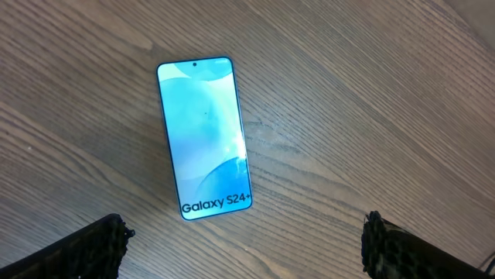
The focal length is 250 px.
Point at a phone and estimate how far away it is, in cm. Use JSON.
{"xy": [196, 81], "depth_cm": 24.5}
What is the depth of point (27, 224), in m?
0.233
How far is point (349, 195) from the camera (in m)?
0.298
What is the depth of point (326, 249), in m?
0.296
